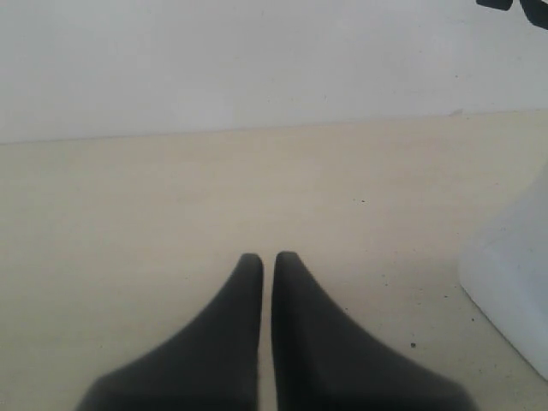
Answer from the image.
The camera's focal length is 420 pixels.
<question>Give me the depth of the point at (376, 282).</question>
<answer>38.2 cm</answer>
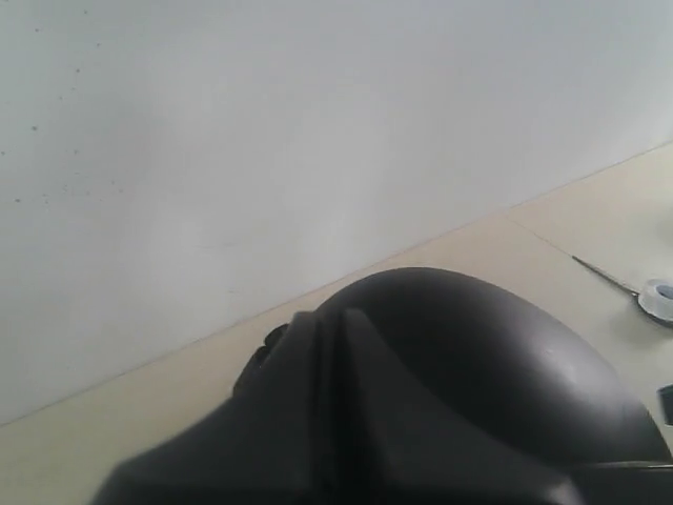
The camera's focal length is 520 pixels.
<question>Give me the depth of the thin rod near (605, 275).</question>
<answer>82.0 cm</answer>
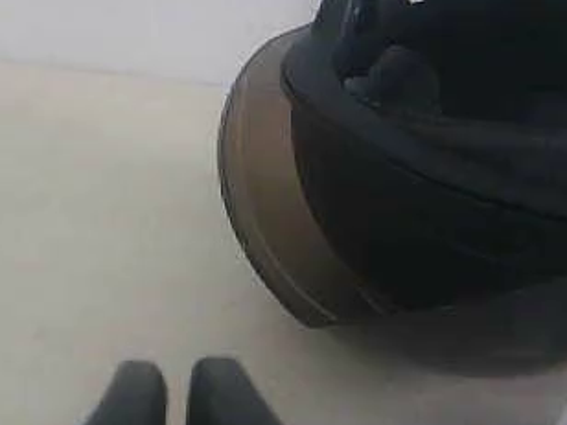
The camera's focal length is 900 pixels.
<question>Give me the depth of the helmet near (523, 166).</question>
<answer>33.8 cm</answer>
